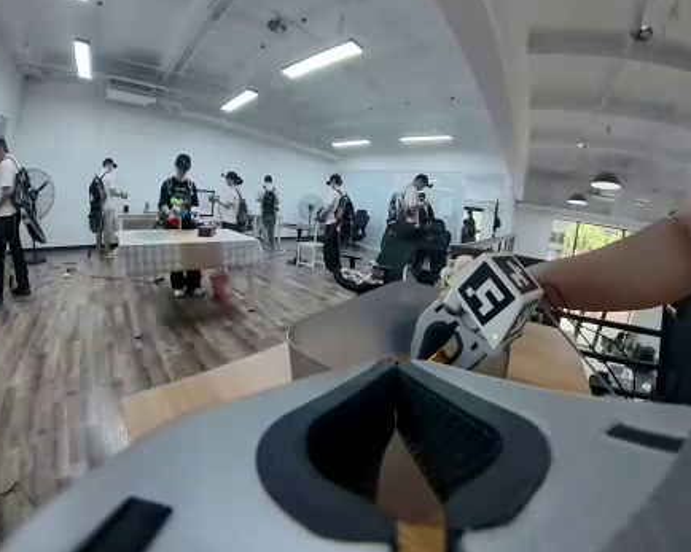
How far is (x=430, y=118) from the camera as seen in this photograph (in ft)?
15.089

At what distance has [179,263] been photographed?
1841 mm

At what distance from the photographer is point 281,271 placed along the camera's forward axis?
157.03 inches

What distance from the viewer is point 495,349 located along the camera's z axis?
0.215m

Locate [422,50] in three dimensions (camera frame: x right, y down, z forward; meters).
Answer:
(0.985, -3.225, 2.431)

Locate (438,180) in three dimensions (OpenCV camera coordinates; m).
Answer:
(2.163, -2.250, 5.080)

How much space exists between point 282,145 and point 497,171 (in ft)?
17.555

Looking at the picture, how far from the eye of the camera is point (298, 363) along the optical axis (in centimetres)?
27.6

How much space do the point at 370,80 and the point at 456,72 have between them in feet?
5.115

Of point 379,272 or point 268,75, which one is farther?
point 268,75

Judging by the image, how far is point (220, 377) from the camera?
1.720 feet

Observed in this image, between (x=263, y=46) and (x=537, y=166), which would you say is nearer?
(x=263, y=46)

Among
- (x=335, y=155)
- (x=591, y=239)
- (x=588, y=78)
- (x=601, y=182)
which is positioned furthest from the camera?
(x=335, y=155)

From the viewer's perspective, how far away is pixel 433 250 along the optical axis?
2641 mm

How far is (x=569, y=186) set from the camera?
3.807 meters

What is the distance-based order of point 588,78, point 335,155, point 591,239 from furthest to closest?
point 335,155 > point 591,239 > point 588,78

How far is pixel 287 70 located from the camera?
2.402 m

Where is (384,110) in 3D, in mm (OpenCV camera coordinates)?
(779, -3740, 4626)

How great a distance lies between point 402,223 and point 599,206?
5.216 m

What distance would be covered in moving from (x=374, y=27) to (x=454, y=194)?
149.92 inches

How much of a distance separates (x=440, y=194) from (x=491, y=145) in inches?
67.67

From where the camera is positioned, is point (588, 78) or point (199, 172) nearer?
point (588, 78)

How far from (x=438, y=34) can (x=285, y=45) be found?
90.78 inches
